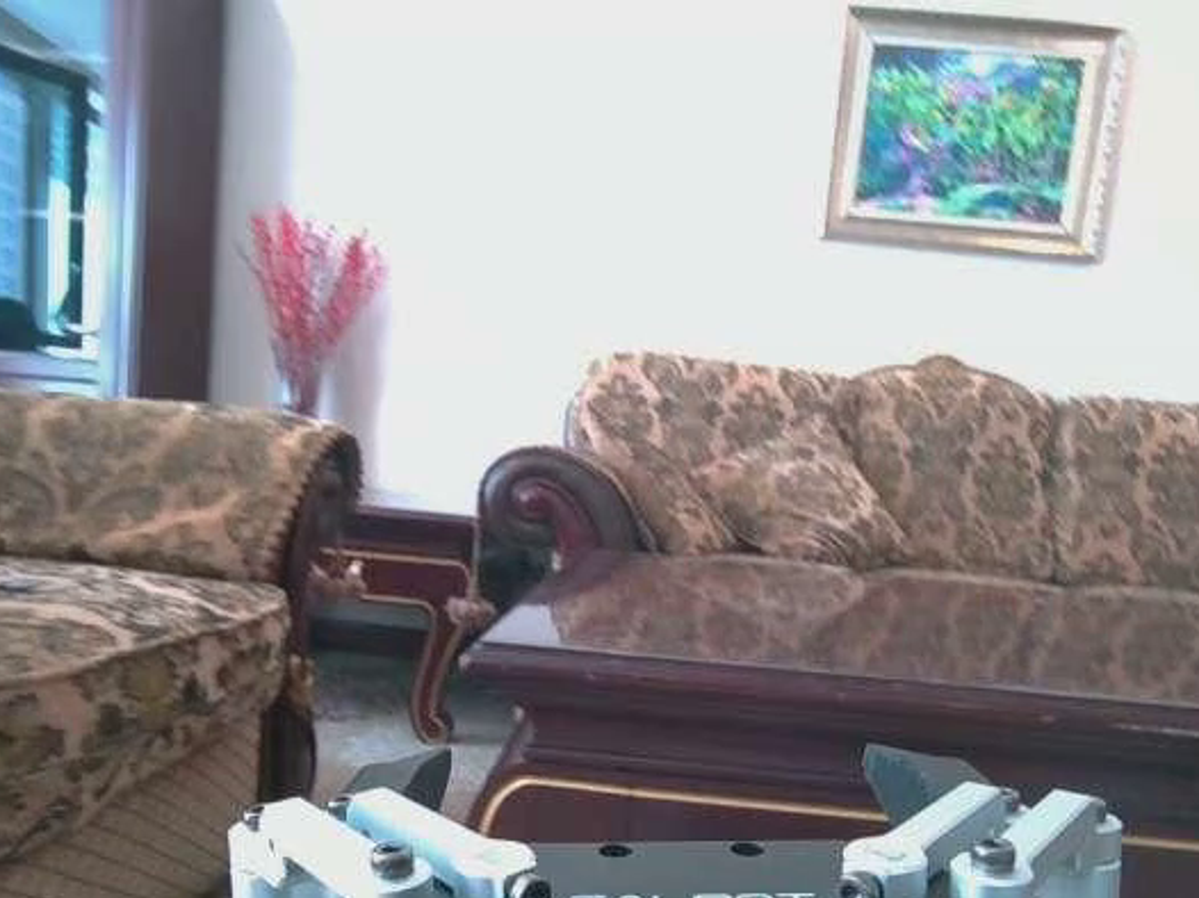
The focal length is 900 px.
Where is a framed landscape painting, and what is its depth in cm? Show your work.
Location: (979, 124)
Endpoints: (836, 121), (1118, 144)
Apparent span = sqrt((1118 - 836)^2 + (144 - 121)^2) = 283 px
Physical span: about 78.4 cm
Distance = focal length * physical span / apparent span = 900 * 78.4 / 283 = 249.3 cm
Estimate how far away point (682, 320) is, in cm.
259.0
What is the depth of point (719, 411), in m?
2.300
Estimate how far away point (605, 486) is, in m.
1.776
